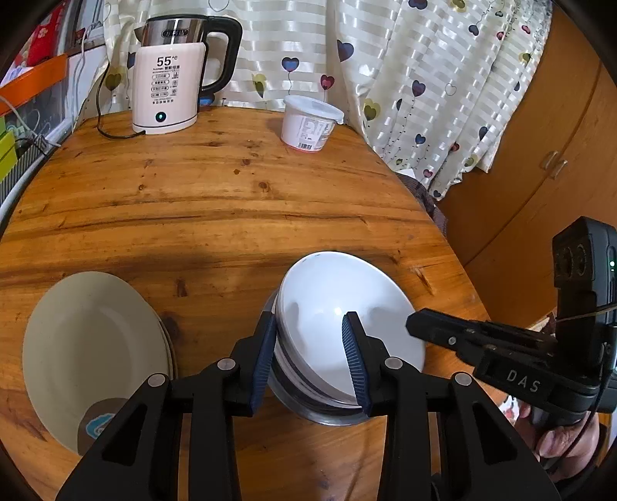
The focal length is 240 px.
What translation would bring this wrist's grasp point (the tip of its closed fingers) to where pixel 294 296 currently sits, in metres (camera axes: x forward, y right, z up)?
(0.017, -0.008, 0.010)

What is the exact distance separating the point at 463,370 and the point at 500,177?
0.89m

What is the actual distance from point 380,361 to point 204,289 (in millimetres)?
174

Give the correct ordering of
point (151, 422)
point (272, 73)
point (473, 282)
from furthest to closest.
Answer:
point (473, 282), point (272, 73), point (151, 422)

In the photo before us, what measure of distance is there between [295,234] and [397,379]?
0.23 m

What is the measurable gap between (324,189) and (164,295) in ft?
0.89

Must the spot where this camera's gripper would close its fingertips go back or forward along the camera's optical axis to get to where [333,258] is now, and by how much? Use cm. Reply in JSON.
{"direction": "forward", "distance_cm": 4.2}

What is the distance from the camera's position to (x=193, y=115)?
0.37 m

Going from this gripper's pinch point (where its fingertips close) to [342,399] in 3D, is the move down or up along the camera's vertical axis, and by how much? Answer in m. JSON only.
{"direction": "down", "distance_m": 0.042}

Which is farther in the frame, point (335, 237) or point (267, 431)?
point (335, 237)

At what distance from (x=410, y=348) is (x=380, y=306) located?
4.4 cm

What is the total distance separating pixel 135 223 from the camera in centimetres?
21.6

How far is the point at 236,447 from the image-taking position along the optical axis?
0.13 m

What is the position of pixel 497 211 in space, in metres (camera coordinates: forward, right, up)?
(0.731, 0.787, 0.192)

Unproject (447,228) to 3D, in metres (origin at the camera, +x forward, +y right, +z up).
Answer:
(0.974, 0.666, 0.140)

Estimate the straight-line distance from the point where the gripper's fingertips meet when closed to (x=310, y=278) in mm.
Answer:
38

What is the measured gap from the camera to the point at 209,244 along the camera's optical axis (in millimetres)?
234

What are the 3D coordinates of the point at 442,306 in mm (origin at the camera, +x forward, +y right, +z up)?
(288, 190, -67)

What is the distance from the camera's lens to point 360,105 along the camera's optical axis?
52.6 centimetres

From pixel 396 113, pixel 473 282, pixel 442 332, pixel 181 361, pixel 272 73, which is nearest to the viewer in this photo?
pixel 442 332

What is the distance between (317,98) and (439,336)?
68.9 centimetres

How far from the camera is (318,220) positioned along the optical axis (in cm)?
31.0

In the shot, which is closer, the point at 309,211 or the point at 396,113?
the point at 309,211

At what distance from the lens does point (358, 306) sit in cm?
18.7

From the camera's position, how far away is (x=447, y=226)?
973 millimetres

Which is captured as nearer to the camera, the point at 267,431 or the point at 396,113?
the point at 267,431

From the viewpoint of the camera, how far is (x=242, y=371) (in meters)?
0.08
